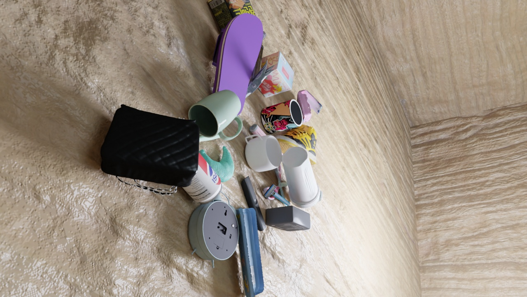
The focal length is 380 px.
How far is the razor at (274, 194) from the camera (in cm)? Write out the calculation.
Opposite edges: (264, 193), (290, 203)
True size across the view ≈ 7.9 cm
Apparent size = √((290 − 264)² + (203 − 193)²) = 28 px
Distance from the camera = focal length × true size / apparent size = 380 × 7.9 / 28 = 107.2 cm
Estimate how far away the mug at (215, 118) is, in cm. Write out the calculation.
Opposite edges: (188, 118), (240, 118)
True size across the view ≈ 11.6 cm
Apparent size = 240 − 188 = 52 px
Distance from the camera = focal length × true size / apparent size = 380 × 11.6 / 52 = 84.8 cm
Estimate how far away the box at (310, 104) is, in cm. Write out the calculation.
Opposite edges: (299, 90), (308, 121)
True size across the view ≈ 10.6 cm
Apparent size = √((308 − 299)² + (121 − 90)²) = 32 px
Distance from the camera = focal length × true size / apparent size = 380 × 10.6 / 32 = 125.9 cm
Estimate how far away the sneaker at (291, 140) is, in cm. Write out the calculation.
Opposite edges: (275, 137), (316, 137)
True size across the view ≈ 13.0 cm
Apparent size = 316 − 275 = 41 px
Distance from the camera = focal length × true size / apparent size = 380 × 13.0 / 41 = 120.5 cm
